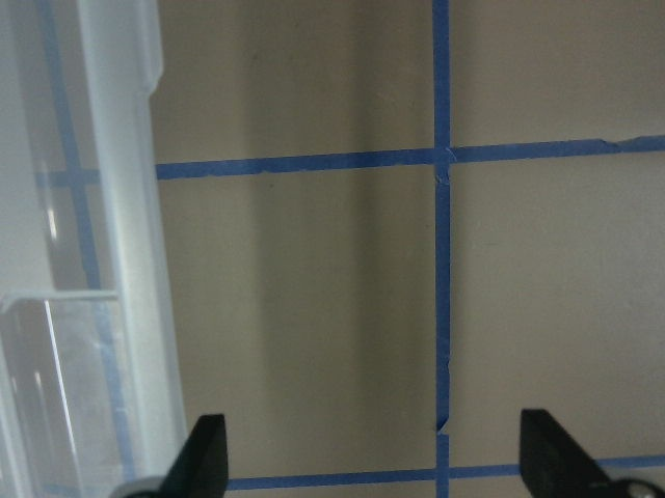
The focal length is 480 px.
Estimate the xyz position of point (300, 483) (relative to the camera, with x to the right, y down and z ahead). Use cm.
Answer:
(-2.6, 18.1, 37.1)

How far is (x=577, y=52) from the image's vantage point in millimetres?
296

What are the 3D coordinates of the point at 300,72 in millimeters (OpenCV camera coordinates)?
(-21, -109, 298)

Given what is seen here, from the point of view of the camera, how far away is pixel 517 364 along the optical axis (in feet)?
1.139

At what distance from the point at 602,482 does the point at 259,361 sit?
26.3 cm

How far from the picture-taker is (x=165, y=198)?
1.040 feet

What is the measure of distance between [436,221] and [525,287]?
0.079 meters

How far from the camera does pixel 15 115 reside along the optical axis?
0.303 metres

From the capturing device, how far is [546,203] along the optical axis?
319mm

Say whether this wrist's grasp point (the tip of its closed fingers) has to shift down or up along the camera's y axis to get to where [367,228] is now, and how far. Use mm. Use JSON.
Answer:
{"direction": "up", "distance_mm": 71}

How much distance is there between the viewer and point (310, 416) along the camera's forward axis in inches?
14.04

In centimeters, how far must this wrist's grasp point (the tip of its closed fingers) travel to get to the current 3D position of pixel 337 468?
23.5

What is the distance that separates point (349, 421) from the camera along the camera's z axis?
35.8 cm

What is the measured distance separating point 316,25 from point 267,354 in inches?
8.66

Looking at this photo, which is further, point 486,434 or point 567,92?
point 486,434

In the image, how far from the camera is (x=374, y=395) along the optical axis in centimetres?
35.3

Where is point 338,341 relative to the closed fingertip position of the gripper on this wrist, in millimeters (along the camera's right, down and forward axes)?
(-9, 8, 182)

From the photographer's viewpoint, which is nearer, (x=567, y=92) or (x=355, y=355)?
(x=567, y=92)

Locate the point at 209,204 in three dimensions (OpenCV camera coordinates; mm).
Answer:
(-82, -29, 318)

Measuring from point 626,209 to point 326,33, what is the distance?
22.5 centimetres

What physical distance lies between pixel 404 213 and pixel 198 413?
0.686 feet

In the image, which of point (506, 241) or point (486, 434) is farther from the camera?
point (486, 434)

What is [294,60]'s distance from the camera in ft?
0.974

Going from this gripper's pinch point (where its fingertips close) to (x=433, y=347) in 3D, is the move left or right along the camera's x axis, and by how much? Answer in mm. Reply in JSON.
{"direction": "right", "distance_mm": 59}

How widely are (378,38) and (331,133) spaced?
0.063 meters
